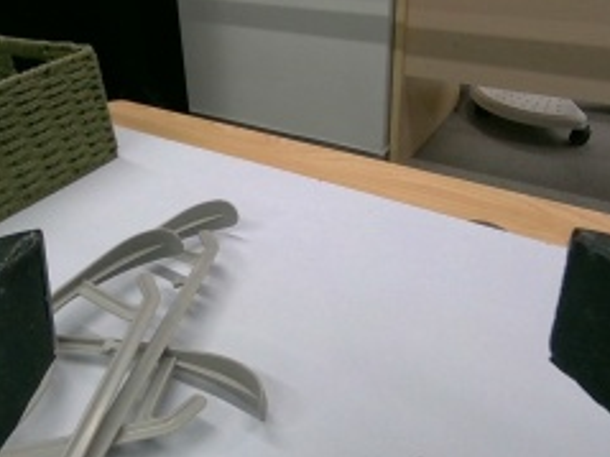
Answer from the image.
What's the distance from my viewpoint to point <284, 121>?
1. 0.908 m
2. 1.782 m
2
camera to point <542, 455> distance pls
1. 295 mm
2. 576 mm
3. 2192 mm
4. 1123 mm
1
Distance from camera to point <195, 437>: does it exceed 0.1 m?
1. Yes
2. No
1
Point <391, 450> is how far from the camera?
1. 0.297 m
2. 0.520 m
1
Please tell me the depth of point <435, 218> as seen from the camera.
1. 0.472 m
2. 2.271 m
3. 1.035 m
1
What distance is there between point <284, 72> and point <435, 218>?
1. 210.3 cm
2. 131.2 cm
2
